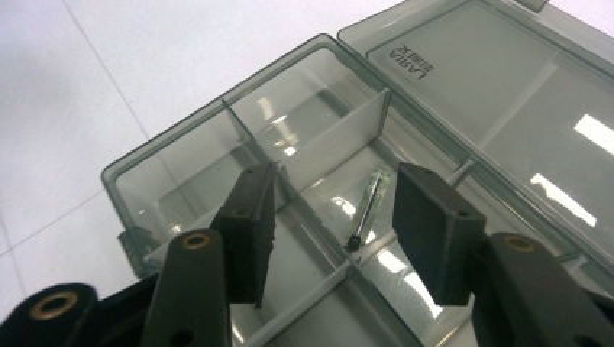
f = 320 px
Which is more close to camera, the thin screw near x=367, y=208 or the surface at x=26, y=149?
The thin screw near x=367, y=208, by the look of it.
